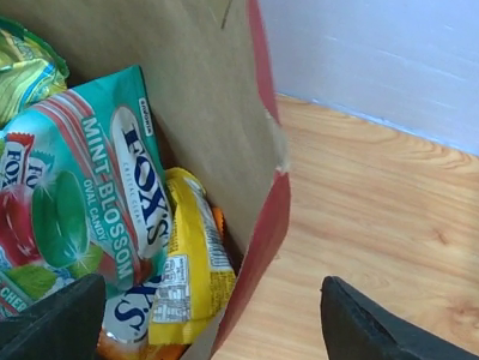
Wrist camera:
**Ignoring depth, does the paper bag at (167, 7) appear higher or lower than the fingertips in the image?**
higher

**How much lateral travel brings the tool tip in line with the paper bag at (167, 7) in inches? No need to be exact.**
left 1

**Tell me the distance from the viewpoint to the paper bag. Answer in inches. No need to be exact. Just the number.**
9

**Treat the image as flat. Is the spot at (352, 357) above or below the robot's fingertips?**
below

